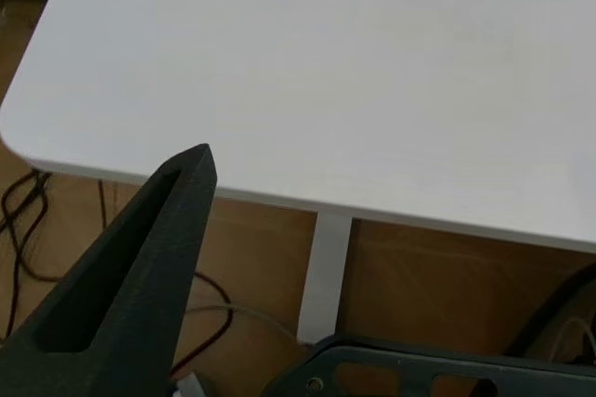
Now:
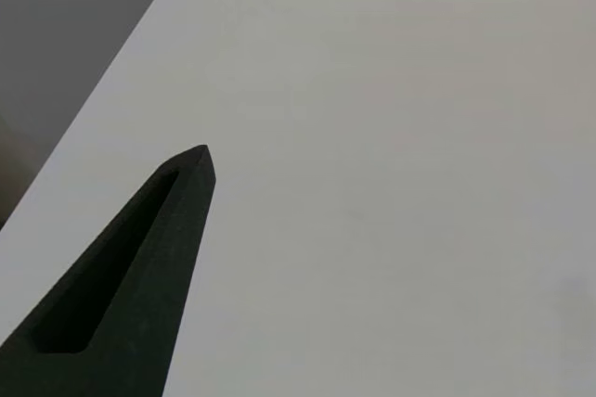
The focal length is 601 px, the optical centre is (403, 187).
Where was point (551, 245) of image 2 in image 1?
[575, 56]
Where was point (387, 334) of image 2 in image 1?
[413, 123]
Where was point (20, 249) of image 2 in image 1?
[78, 9]
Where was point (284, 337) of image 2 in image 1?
[322, 116]
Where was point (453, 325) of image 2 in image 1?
[472, 121]
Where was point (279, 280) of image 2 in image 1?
[319, 63]
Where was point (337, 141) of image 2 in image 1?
out of view
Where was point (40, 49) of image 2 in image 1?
out of view
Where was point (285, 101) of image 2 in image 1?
out of view
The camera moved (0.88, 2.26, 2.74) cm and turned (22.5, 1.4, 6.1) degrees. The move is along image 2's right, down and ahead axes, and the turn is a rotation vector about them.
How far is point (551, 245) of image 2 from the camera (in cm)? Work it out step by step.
Match in image 1: (575, 56)
Lens distortion: small
With the camera's turn undone = (575, 56) rotated by (-22.5, -1.4, -6.1) degrees = (555, 278)
Disparity in y = 278 - 245 = 33 px
Pixels from centre = 278 - 187 = 91 px
Depth = (focal length * move down - pixels from centre * move ahead) / disparity = (601 * 2.26 - 91 * 2.74) / 33 = (1358.26 - 249.34) / 33 = 1108.92 / 33 = 33.6 cm
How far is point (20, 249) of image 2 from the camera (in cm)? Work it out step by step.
Match in image 1: (78, 9)
Lens distortion: small
With the camera's turn undone = (78, 9) rotated by (-22.5, -1.4, -6.1) degrees = (63, 285)
Disparity in x = 63 - 20 = 43 px
Pixels from centre = 63 - 403 = -340 px
Depth = (focal length * move right - pixels from centre * move ahead) / disparity = (601 * 0.88 - (-340) * 2.74) / 43 = (528.88 - (-931.6)) / 43 = 1460.48 / 43 = 34.0 cm
